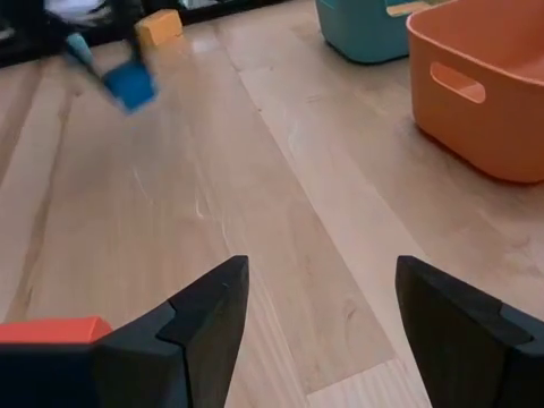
What lateral correction lines the TCP up with the orange bin at (530,66) (centimetres)? Reply in plain English.
Just about 21.7 cm to the right.
Along the approach vector, what's the offset from the TCP to the orange bin at (530,66) (centimetres)? Reply in plain English.
The orange bin at (530,66): 27.2 cm.
